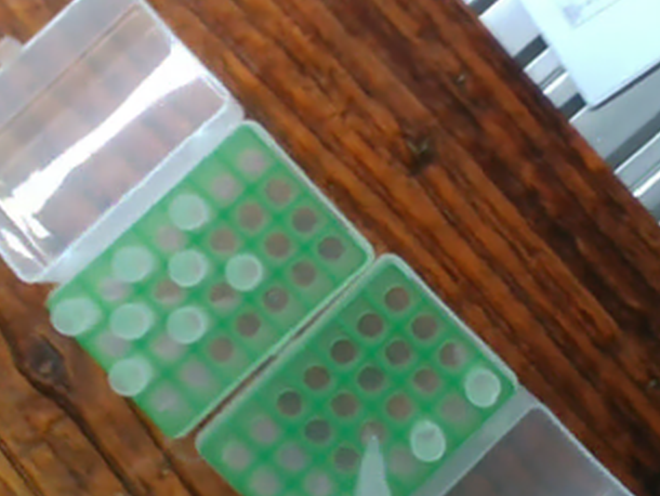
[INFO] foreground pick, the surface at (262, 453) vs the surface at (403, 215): The surface at (262, 453).
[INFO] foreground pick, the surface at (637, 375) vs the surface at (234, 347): The surface at (234, 347).
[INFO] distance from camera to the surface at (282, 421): 17 in.
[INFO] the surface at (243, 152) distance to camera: 17 in.
